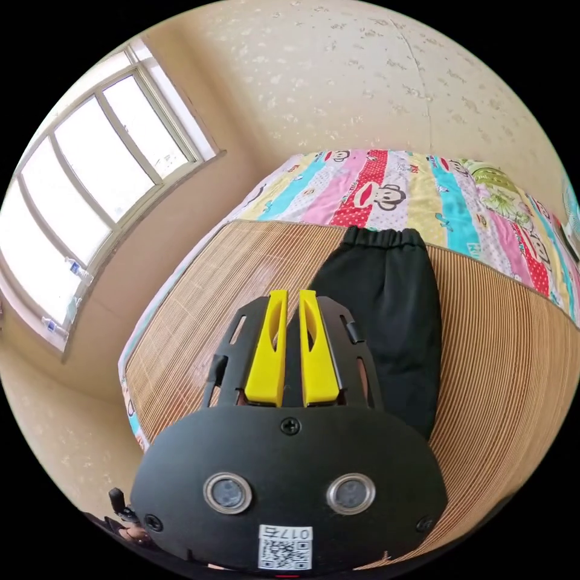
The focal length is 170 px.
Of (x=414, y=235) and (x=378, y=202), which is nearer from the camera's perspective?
(x=414, y=235)

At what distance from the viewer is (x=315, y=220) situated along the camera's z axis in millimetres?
504

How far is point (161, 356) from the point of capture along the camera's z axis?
45.2 centimetres

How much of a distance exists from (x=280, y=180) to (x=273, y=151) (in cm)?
55.7

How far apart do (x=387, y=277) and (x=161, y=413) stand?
69.6 centimetres

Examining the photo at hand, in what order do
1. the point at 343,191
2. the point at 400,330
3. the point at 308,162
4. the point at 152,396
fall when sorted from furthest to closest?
the point at 308,162
the point at 343,191
the point at 152,396
the point at 400,330

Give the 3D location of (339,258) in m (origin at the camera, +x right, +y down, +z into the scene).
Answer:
(0.115, -0.087, 0.378)

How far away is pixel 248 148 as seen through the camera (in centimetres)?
107.8

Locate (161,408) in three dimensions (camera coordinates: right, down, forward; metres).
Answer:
(-0.383, 0.335, 0.346)

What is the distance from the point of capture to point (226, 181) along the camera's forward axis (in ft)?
3.537

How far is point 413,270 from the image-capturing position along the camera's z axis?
0.285m

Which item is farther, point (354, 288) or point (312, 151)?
point (312, 151)

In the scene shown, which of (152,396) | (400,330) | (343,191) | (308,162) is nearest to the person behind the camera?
(400,330)

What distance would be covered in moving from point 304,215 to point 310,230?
0.311 feet

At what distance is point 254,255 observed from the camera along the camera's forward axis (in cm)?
52.0

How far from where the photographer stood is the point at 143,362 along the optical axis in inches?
18.50

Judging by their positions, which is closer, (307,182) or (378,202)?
(378,202)

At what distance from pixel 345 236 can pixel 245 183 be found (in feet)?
3.971

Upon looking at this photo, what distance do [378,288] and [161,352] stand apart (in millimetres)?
669

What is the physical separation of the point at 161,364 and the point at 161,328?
0.150 m

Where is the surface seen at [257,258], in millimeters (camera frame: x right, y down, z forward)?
(-101, -113, 508)

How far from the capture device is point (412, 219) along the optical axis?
36.9 cm

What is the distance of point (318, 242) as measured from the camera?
0.449 m
